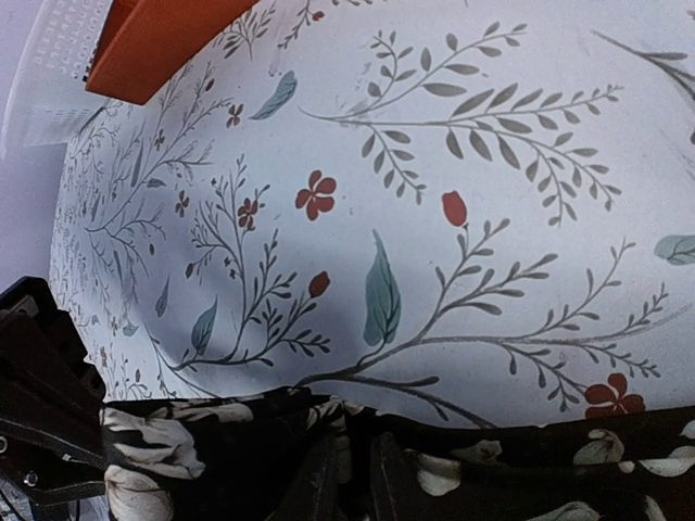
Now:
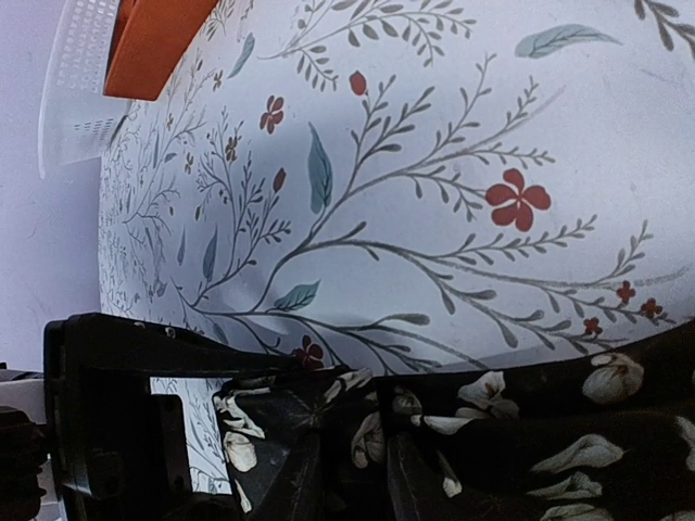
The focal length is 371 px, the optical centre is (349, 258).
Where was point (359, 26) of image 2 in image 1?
[465, 131]
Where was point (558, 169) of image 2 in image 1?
[660, 384]
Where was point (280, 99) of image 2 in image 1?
[331, 181]
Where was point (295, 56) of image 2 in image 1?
[361, 132]
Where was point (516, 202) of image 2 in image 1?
[613, 405]
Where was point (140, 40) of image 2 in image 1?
[142, 38]
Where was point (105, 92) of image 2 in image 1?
[87, 88]
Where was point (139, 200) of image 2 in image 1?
[109, 214]
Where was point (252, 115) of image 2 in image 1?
[284, 184]
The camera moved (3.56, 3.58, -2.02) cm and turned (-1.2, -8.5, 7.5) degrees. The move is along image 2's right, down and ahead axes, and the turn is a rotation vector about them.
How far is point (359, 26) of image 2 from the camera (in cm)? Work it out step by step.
In image 1: (465, 131)
Lens distortion: too large to triangulate
Estimated depth ≈ 10.5 cm
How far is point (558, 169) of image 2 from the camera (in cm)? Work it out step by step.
In image 1: (660, 384)
Lens distortion: too large to triangulate
Estimated depth ≈ 6.8 cm
